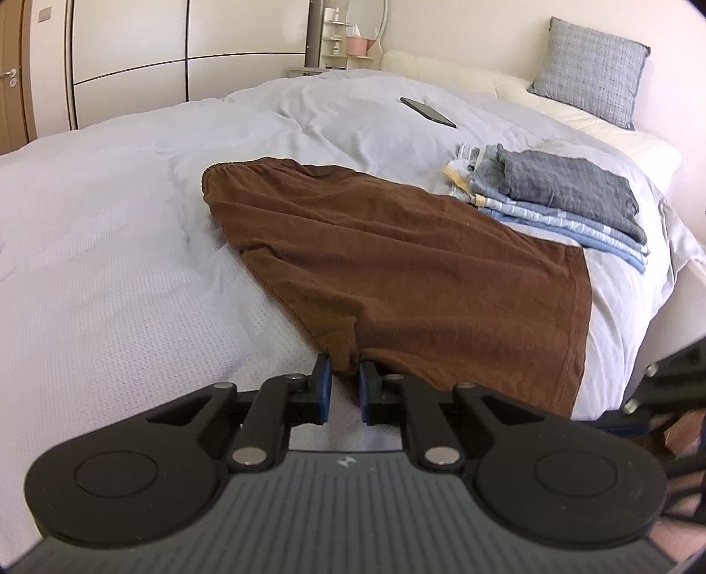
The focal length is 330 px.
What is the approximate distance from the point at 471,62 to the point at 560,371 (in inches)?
62.83

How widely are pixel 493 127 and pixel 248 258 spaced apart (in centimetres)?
74.3

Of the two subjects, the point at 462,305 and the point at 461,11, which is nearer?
the point at 462,305

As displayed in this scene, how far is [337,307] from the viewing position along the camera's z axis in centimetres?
18.0

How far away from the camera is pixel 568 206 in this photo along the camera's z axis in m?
0.338

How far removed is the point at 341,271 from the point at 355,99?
608mm

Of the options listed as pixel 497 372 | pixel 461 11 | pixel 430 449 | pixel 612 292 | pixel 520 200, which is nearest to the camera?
pixel 430 449

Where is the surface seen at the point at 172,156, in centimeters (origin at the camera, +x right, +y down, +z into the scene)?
(-33.0, -23.6, 52.3)

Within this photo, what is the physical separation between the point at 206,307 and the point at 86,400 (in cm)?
10.9

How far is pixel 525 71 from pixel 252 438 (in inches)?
61.52

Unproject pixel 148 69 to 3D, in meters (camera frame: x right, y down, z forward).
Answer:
(-1.260, -1.346, 1.453)

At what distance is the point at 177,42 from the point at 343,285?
7.369ft

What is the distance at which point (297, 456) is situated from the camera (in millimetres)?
61

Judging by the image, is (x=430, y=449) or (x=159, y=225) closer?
(x=430, y=449)

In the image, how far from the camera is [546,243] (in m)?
0.290

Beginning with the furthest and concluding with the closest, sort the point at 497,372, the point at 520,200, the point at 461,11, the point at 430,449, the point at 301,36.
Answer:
the point at 301,36 > the point at 461,11 > the point at 520,200 > the point at 497,372 > the point at 430,449

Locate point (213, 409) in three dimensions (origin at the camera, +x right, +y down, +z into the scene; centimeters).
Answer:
(-3.5, 3.4, 7.6)

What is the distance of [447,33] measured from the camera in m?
1.247

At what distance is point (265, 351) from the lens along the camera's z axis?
0.187 meters

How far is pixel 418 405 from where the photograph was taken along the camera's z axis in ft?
0.272

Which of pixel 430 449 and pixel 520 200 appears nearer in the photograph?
pixel 430 449

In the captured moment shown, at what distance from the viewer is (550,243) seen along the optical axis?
29.0cm

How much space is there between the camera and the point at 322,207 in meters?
0.285
